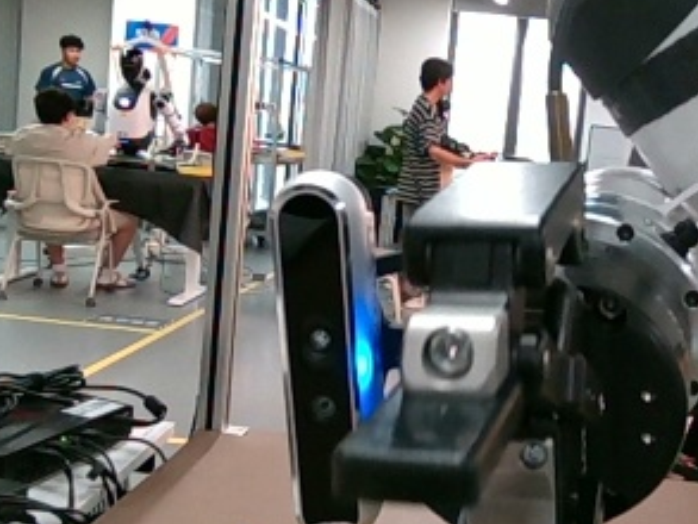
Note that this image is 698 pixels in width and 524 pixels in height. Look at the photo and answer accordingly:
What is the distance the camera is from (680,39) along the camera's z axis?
0.335 meters

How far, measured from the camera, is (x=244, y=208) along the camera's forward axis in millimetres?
1428

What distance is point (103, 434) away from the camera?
136.6 centimetres

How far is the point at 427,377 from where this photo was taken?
0.172 metres

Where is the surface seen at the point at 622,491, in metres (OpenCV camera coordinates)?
(0.086, 0.072, 0.280)

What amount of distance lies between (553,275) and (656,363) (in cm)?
8.4

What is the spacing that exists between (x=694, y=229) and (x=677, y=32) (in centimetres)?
7.7

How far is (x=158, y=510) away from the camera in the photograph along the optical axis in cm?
116.9

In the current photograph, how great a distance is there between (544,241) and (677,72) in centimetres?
19.1

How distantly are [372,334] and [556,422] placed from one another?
0.185 feet

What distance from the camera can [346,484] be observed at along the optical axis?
0.532 feet

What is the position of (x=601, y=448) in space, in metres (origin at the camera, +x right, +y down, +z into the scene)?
(0.078, 0.058, 0.278)

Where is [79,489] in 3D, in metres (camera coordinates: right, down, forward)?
(-0.325, 0.280, 1.203)

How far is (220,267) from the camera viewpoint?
4.682 feet

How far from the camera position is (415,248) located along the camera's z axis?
188mm

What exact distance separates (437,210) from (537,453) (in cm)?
7.1

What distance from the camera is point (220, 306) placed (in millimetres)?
1433
